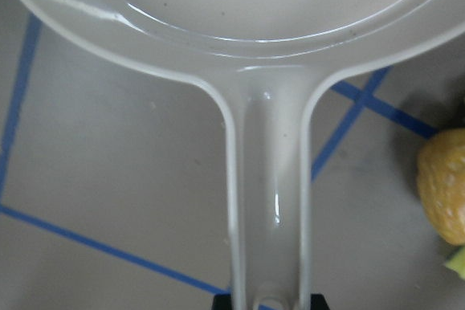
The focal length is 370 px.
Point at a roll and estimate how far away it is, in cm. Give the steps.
Pixel: (458, 183)
Edge pixels: (456, 128), (456, 245)
Span in the image = 245 - 128 = 117 px
Real span: about 9.1 cm
Distance from the camera = focal length * real span / span in the image = 370 * 9.1 / 117 = 28.8 cm
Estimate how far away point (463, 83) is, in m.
0.278
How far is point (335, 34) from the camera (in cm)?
16.9
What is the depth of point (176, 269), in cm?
37.1
